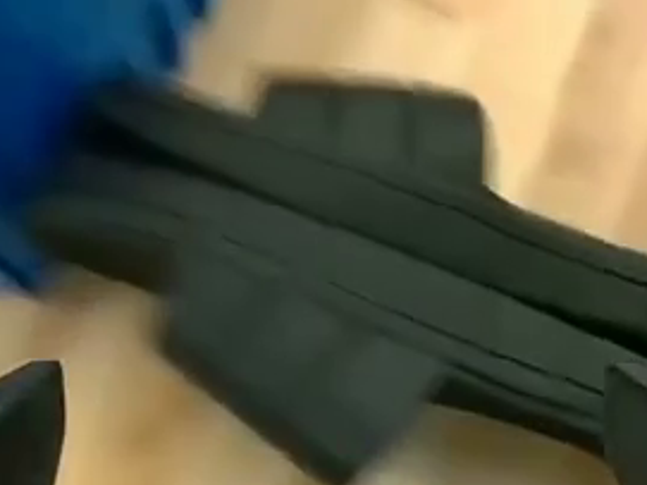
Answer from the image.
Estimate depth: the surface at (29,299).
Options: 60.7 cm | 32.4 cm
32.4 cm
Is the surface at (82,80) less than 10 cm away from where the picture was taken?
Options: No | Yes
No
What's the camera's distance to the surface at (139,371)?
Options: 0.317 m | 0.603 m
0.317 m
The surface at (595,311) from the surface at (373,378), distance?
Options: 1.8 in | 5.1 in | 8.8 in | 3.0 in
3.0 in
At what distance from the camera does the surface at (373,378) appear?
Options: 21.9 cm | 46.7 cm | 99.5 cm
21.9 cm
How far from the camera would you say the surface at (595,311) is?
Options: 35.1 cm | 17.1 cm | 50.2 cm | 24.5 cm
24.5 cm
